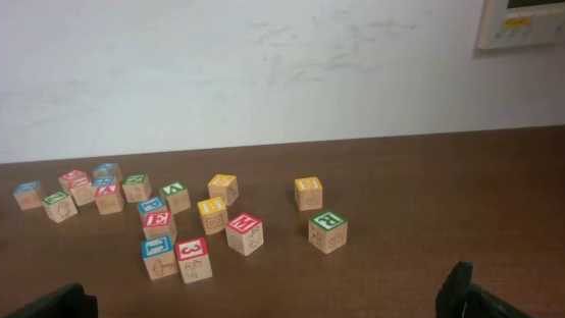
Query: Relative to the wooden cube at x=193, y=258, is steering to the right a move toward or away from it?
Result: Away from.
Query: Does nudging the block at x=328, y=224 toward the right edge of the picture mean closing in on the wooden cube at x=193, y=258 sideways?
Result: No.
